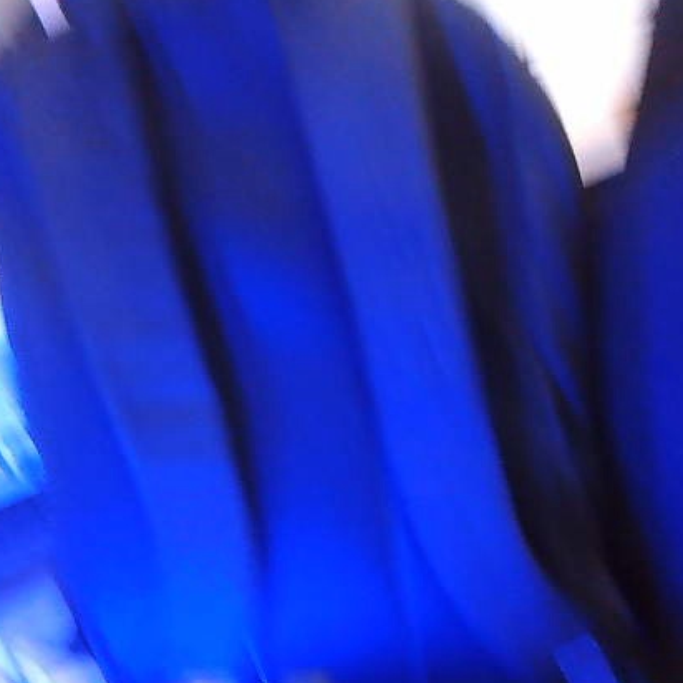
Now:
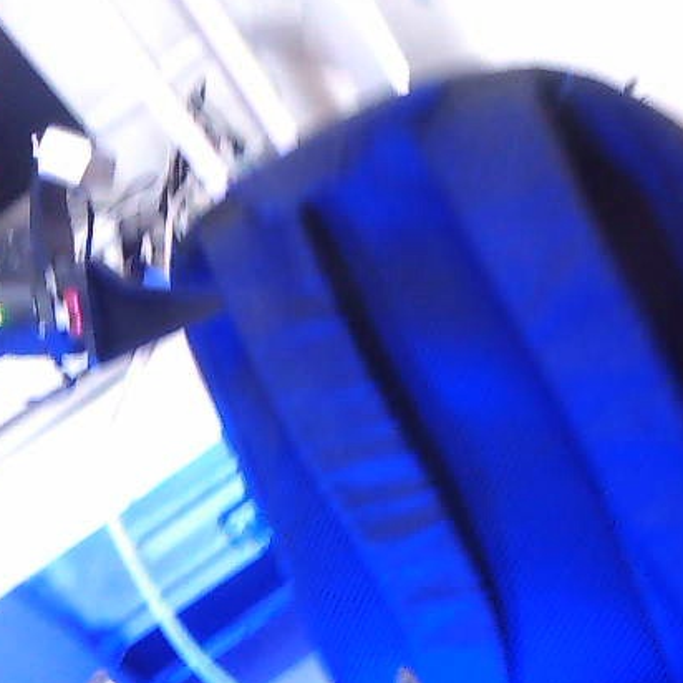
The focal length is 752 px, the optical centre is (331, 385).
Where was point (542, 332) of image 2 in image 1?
[359, 253]
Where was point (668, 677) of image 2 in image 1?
[407, 641]
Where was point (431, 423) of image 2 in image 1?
[224, 333]
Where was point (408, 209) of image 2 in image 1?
[245, 81]
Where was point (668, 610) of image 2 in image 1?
[421, 572]
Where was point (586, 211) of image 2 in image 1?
[427, 129]
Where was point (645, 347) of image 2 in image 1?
[455, 291]
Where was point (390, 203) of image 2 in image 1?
[227, 68]
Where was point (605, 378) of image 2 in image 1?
[410, 316]
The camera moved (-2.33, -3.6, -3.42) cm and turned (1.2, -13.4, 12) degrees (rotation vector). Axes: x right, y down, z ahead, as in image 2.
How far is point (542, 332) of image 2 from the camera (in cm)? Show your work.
In image 1: (359, 253)
Lens distortion: small
Without the rotation = (359, 253) rotated by (-1.2, 13.4, -12) degrees = (510, 243)
Parallax in y = 243 − 332 = -89 px
Pixels from centre = 243 − 385 = -142 px
Depth = (focal length × move down − pixels from centre × move ahead) ÷ parallax = (752 × (-3.6) − (-142) × (-3.42)) ÷ (-89) = (-2707.2 − 485.64) ÷ (-89) = -3192.84 ÷ (-89) = 35.9 cm
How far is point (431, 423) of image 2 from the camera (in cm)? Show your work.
In image 1: (224, 333)
Lens distortion: small
Without the rotation = (224, 333) rotated by (-1.2, 13.4, -12) degrees = (393, 354)
Parallax in y = 354 − 423 = -69 px
Pixels from centre = 354 − 385 = -31 px
Depth = (focal length × move down − pixels from centre × move ahead) ÷ parallax = (752 × (-3.6) − (-31) × (-3.42)) ÷ (-69) = (-2707.2 − 106.02) ÷ (-69) = -2813.22 ÷ (-69) = 40.8 cm
